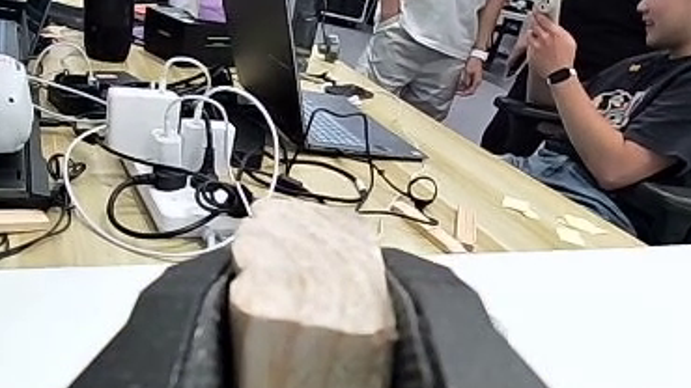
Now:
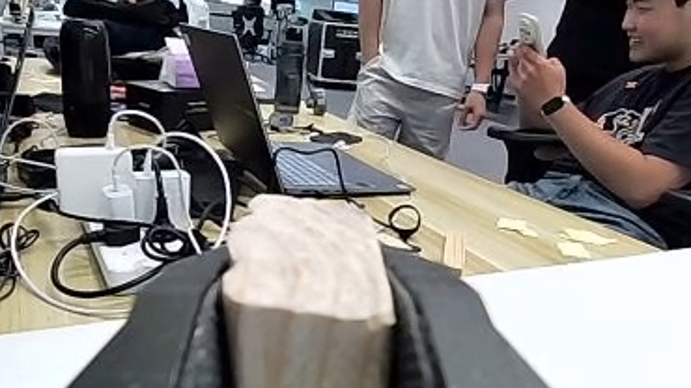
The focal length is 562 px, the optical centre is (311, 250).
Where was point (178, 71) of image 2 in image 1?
[202, 3]
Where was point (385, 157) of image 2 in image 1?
[397, 118]
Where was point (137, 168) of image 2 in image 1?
[185, 115]
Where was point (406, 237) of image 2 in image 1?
[422, 207]
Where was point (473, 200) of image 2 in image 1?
[480, 174]
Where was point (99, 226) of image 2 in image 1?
[149, 169]
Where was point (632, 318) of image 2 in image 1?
[619, 307]
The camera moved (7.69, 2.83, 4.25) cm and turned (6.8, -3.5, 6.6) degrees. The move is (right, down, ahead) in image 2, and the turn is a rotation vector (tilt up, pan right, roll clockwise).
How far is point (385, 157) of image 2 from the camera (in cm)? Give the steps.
In image 1: (397, 118)
Lens distortion: small
With the camera's turn undone = (397, 118) rotated by (-6.8, 3.5, -6.6) degrees = (418, 175)
Parallax in x = 418 - 385 = 33 px
Pixels from centre = 418 - 311 = 107 px
Depth = (focal length · move right - pixels from centre · move ahead) / parallax = (562 · 7.69 - 107 · 4.25) / 33 = (4321.78 - 454.75) / 33 = 3867.03 / 33 = 117.2 cm
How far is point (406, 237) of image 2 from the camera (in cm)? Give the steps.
In image 1: (422, 207)
Lens distortion: small
With the camera's turn undone = (422, 207) rotated by (-6.8, 3.5, -6.6) degrees = (456, 259)
Parallax in x = 456 - 406 = 50 px
Pixels from centre = 456 - 311 = 145 px
Depth = (focal length · move right - pixels from centre · move ahead) / parallax = (562 · 7.69 - 145 · 4.25) / 50 = (4321.78 - 616.25) / 50 = 3705.53 / 50 = 74.1 cm
